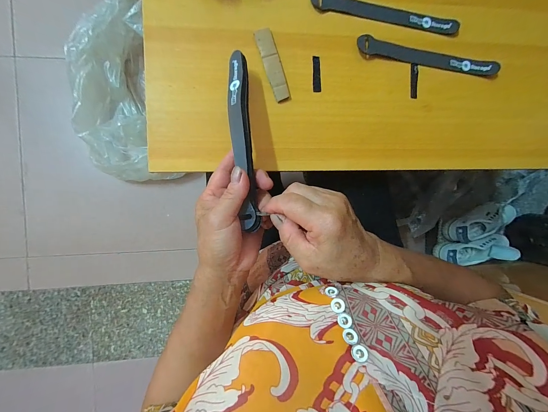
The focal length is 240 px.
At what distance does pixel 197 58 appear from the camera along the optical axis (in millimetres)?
293

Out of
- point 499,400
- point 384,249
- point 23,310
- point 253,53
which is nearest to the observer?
point 499,400

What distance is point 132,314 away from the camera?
791mm

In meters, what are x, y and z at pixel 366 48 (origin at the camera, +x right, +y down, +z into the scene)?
(0.118, -0.201, 0.307)

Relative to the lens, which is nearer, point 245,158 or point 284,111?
point 245,158

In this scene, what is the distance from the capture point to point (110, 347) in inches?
30.95

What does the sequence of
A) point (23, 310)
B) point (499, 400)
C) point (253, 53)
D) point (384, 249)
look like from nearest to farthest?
point (499, 400) → point (384, 249) → point (253, 53) → point (23, 310)

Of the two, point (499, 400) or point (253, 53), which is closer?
point (499, 400)

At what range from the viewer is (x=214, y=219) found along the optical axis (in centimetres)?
21.9

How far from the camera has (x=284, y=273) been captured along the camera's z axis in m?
0.30

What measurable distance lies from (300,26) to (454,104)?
22.7cm

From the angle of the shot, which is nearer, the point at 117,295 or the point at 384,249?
the point at 384,249

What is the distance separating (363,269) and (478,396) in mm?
103

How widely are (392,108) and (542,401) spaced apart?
302 mm

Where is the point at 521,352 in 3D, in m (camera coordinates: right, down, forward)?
(0.177, 0.105, 0.172)

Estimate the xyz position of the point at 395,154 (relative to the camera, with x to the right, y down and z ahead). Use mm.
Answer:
(163, -70, 322)

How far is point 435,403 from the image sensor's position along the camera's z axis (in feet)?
0.50

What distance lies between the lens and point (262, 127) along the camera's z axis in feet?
0.99

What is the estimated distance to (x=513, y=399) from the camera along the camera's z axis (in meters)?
0.15

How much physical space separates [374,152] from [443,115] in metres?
0.11

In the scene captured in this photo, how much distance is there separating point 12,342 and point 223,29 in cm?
111.1

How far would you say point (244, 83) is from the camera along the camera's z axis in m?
0.26

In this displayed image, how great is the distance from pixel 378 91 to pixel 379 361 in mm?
304
